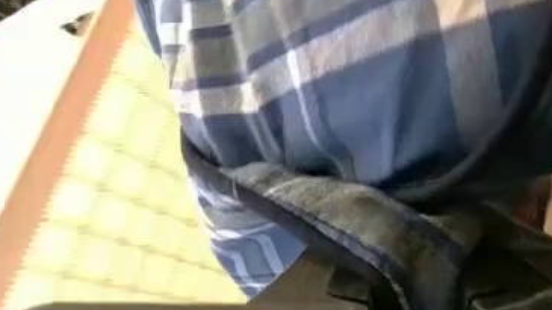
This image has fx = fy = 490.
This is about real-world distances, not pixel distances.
What's the spatial distance between the spot at [132, 259] and the spot at [342, 15]? Answer: about 28.6cm
Please compute the straight-line distance between the spot at [77, 289] and the spot at [353, 15]. Answer: about 28.1cm
Which is closest to the camera between the spot at [437, 238] and the spot at [41, 133]? Answer: the spot at [437, 238]
Depth estimate for the spot at [342, 15], please. Answer: about 8.3cm
Along the viewing direction, how far away is the spot at [353, 15]? Answer: about 8.2cm
